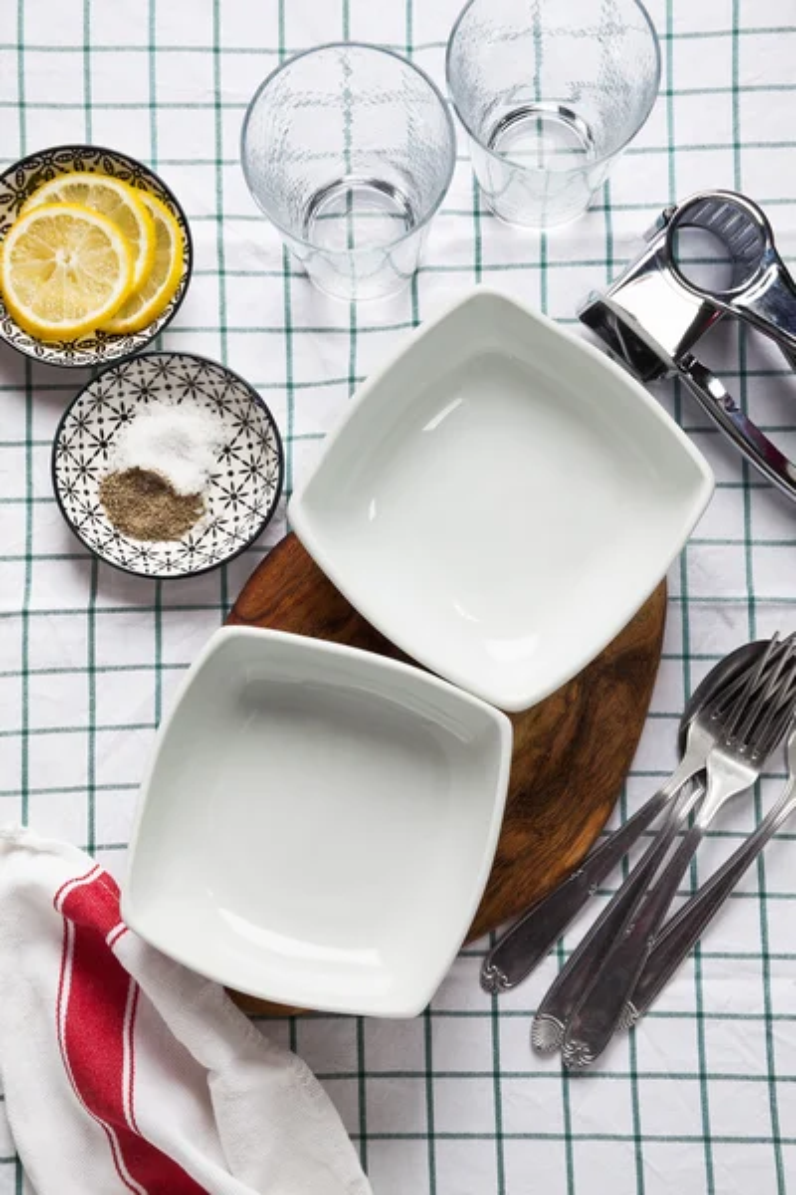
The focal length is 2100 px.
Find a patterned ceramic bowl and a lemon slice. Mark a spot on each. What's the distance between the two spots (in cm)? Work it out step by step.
Patterned ceramic bowl: pixel (225, 486), depth ~ 84.8 cm
Lemon slice: pixel (156, 277), depth ~ 84.8 cm
Difference in the image plane ~ 8.9 cm
Depth difference = 84.8 - 84.8 = 0.0 cm
Total distance = sqrt(difference in the image plane**2 + depth difference**2) = sqrt(8.9**2 + 0.0**2) = 8.9 cm
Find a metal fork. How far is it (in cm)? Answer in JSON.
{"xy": [651, 859], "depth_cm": 84.4}
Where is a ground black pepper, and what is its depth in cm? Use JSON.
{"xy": [148, 504], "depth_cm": 84.7}
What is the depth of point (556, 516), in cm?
83.5
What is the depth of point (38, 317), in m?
0.842
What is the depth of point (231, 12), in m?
0.863
